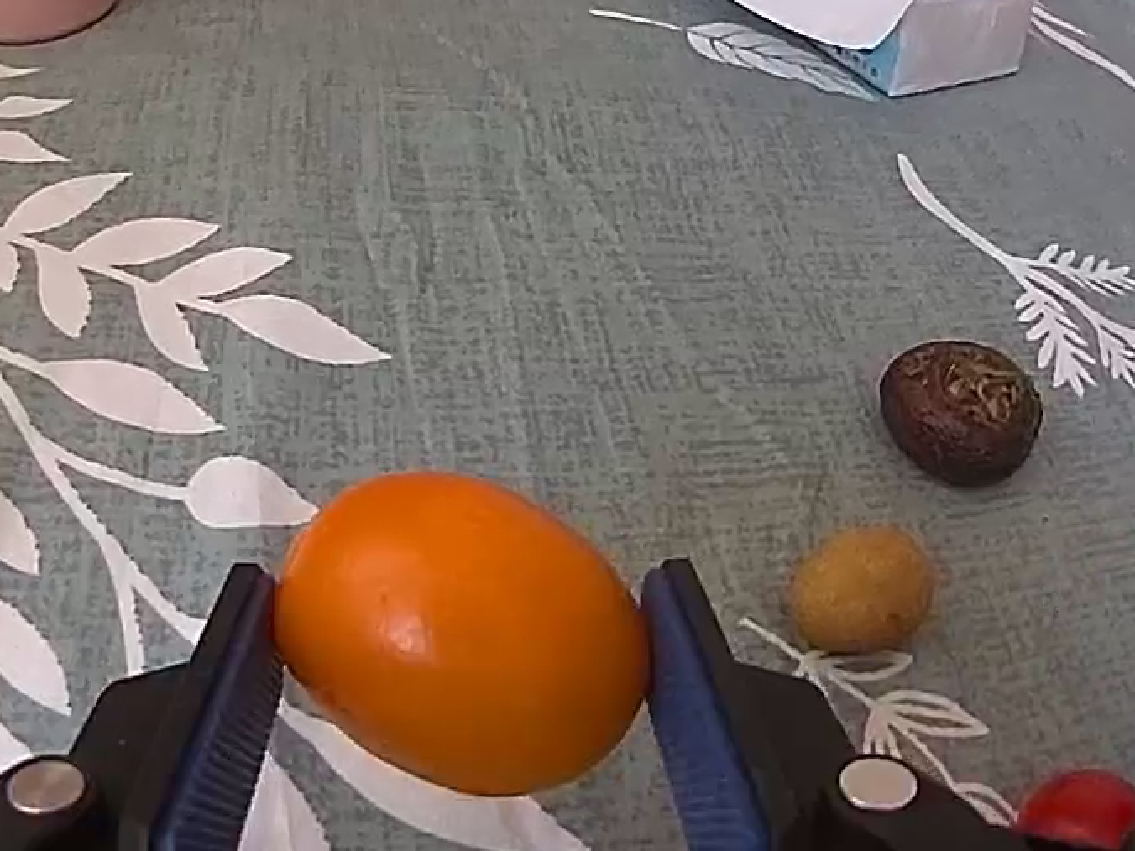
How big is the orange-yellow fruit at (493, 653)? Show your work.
Real span ≈ 4.1 cm
Endpoints: (306, 529), (619, 737)
Apparent span = √((619 − 306)² + (737 − 529)²) = 376 px
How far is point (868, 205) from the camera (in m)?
0.30
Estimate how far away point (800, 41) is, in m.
0.39
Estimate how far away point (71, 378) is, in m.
0.23
